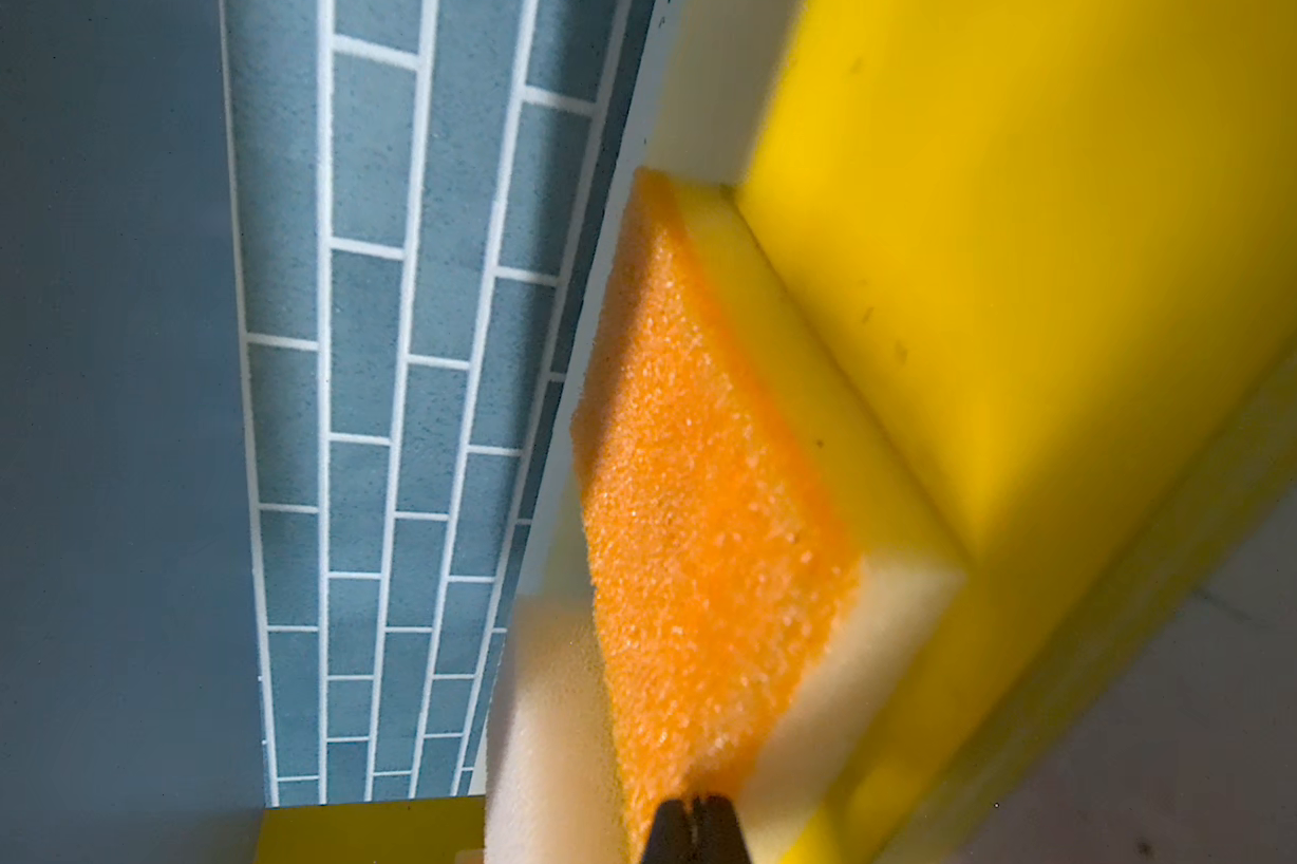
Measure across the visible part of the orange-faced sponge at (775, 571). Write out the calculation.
Actual span ≈ 10.6 cm
Edge pixels: (731, 203), (806, 823)
Apparent span = √((806 − 731)² + (823 − 203)²) = 625 px
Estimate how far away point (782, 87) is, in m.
0.136
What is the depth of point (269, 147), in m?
0.333
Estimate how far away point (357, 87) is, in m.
0.326
